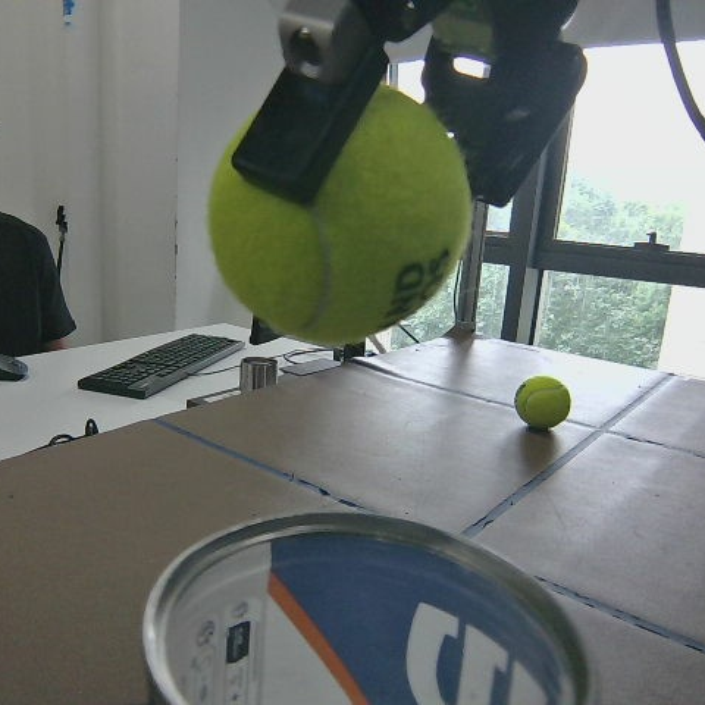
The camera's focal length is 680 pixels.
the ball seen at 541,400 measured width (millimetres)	65
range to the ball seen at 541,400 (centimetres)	83.5
